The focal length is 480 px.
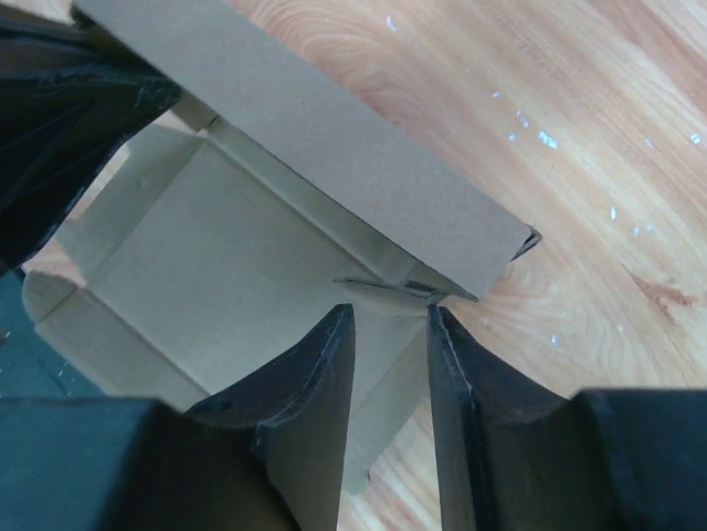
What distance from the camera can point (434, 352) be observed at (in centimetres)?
12.1

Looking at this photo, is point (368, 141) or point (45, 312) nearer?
point (368, 141)

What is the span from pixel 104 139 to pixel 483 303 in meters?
0.144

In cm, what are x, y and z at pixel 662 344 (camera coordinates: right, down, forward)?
(11.8, 3.0, 17.1)

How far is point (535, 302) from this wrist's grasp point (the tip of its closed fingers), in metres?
0.073

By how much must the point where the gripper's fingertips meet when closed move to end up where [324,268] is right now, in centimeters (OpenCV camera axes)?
(-1.8, -1.6, 5.2)

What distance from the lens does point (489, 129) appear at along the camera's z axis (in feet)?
0.604

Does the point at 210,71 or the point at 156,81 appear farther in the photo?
the point at 156,81

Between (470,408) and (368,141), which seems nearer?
(470,408)

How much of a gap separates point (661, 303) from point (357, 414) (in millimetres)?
127

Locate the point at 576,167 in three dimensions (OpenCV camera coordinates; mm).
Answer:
(87, -38, 177)

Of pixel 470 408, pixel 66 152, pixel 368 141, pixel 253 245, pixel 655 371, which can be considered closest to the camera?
pixel 470 408

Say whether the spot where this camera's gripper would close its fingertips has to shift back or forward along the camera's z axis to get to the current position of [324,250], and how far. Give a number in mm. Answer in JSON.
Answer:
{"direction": "forward", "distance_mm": 51}

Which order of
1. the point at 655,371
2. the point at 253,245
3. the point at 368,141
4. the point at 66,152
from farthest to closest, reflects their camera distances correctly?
1. the point at 253,245
2. the point at 655,371
3. the point at 66,152
4. the point at 368,141

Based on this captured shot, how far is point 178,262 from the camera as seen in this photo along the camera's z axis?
0.701 ft

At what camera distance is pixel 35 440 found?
0.034 meters

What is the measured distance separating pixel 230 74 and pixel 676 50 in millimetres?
163

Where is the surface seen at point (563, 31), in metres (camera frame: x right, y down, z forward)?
(0.082, -0.091, 0.177)

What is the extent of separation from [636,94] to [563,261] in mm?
69

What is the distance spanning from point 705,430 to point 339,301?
172mm

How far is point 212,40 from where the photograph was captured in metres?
0.118

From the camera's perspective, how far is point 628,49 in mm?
171

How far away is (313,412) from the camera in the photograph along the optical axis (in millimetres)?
80

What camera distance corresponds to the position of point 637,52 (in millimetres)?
170

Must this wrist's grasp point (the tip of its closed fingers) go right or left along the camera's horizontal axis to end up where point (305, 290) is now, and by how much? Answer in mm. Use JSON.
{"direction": "left", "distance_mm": 26}

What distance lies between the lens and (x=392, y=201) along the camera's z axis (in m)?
0.111

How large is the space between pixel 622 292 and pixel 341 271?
11.1cm
